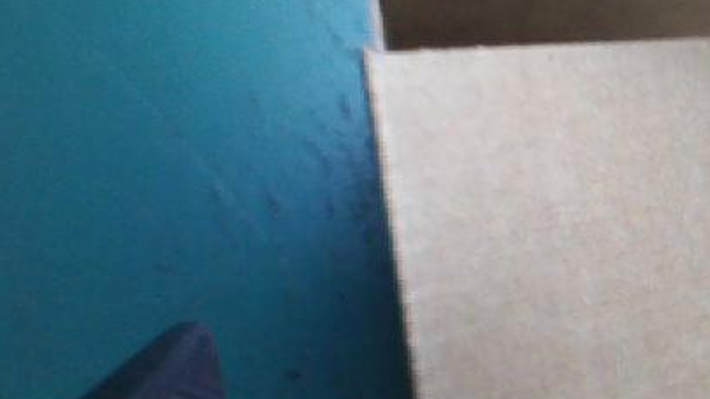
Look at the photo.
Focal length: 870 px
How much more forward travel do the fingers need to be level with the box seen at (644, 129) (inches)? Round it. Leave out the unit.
3
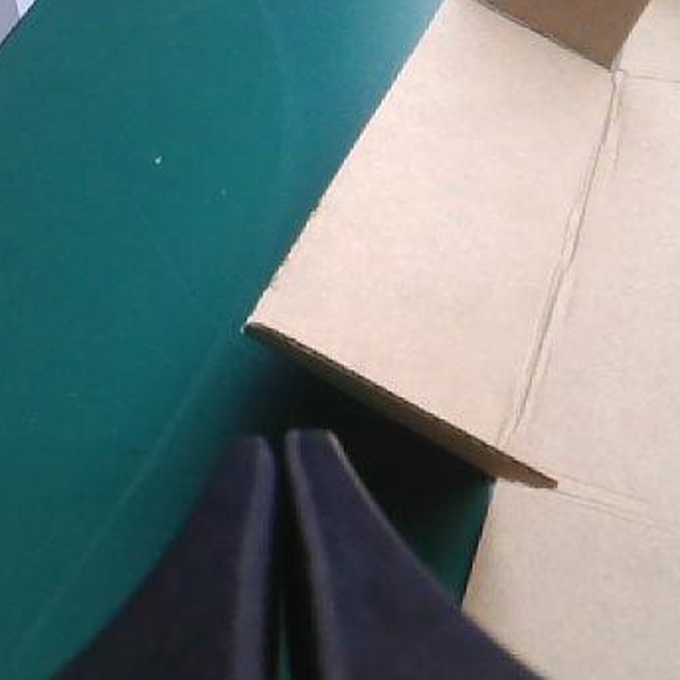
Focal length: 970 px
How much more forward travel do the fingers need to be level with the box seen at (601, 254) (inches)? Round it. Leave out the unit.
11
